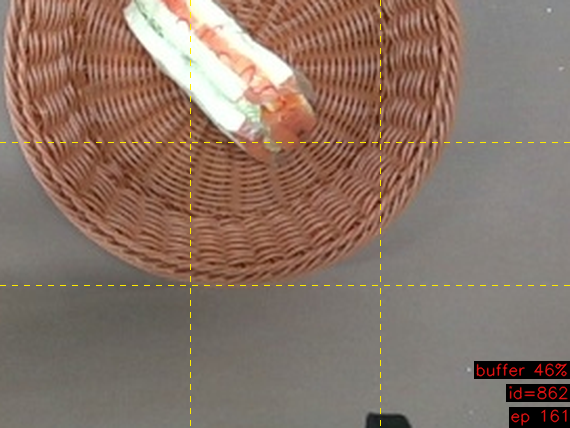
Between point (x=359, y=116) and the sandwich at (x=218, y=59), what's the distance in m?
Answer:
0.145m
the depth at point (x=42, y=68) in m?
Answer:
0.519m
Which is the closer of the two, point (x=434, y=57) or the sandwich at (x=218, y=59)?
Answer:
the sandwich at (x=218, y=59)
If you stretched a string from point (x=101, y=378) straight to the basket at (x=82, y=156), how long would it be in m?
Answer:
0.183m
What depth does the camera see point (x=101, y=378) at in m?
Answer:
0.622m
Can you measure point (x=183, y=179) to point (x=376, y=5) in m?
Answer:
0.179m
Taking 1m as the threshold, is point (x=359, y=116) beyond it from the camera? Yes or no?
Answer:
no
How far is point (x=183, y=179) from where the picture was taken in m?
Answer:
0.573m
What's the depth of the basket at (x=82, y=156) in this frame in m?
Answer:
0.546m
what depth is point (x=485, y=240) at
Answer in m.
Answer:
0.626m
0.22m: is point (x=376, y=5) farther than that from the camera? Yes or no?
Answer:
yes
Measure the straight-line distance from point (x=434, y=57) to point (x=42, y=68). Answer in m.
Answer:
0.256m
